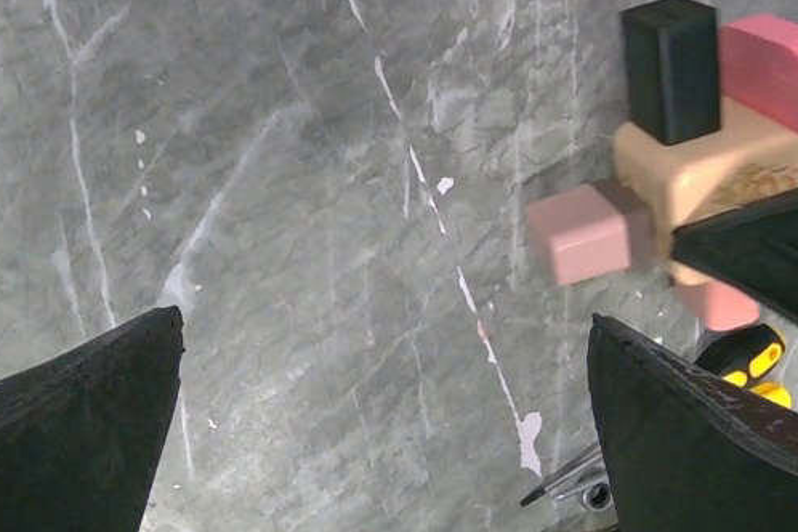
Operator: If you kept only the pixel columns with index above width / 2, would the pink socket block at column 784, row 63 still be visible?
Robot: Yes.
Operator: From the wrist camera's view, if the gripper slides right, is it moving away from or toward the beige cube socket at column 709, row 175?
Robot: Toward.
Operator: Want the beige cube socket closer to the image centre? Push it from which side, left or right?
Robot: Right.
